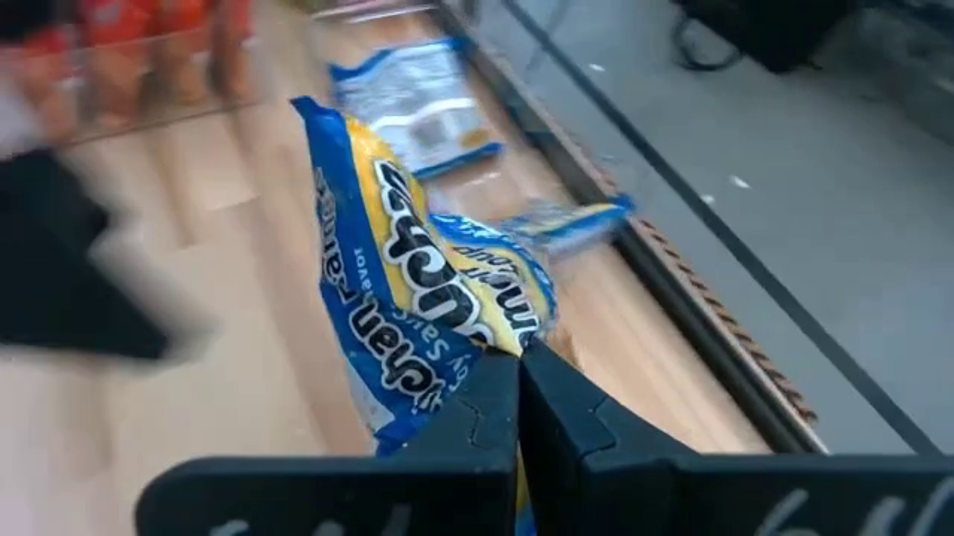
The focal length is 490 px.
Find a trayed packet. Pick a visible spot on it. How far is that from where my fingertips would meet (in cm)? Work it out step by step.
Where the fingertips would meet: at (520, 353), depth ≈ 10.9 cm
Trayed packet: at (403, 91), depth ≈ 38.8 cm
Forward = object depth − fingertip depth = 38.8 − 10.9 = 27.9 cm
Right of the fingertips ≈ -6.7 cm
Down from the fingertips ≈ -16.3 cm
Distance = √(forward² + right² + down²) = √(27.9² + (-6.7)² + (-16.3)²) = 33.0 cm
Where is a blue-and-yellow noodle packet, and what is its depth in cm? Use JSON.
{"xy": [438, 292], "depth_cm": 10.2}
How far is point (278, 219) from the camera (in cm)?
39.3
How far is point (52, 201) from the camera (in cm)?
11.9
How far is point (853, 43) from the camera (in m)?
2.224
